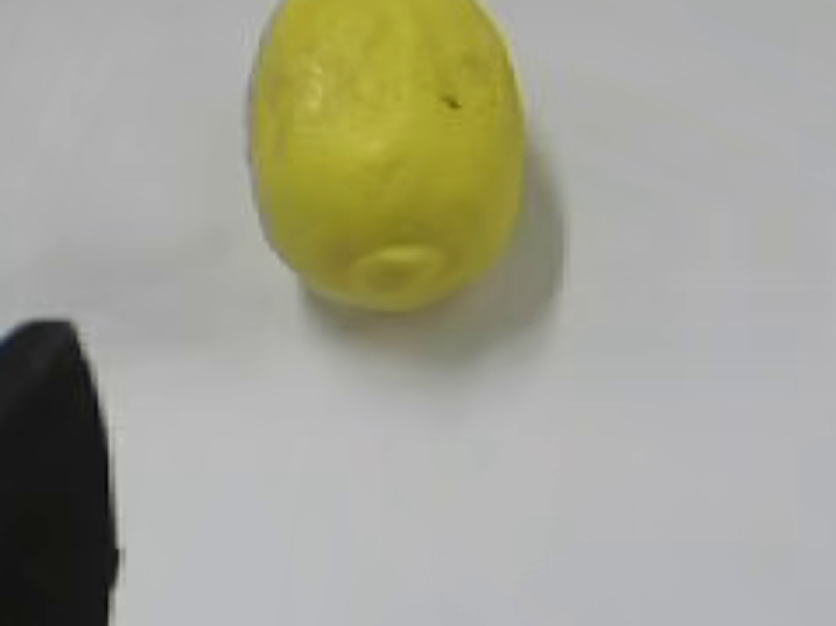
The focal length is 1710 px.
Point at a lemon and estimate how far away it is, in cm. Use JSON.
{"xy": [383, 96], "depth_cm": 34.5}
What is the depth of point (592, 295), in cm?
38.5
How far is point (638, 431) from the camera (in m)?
0.364
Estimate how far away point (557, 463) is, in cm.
36.0
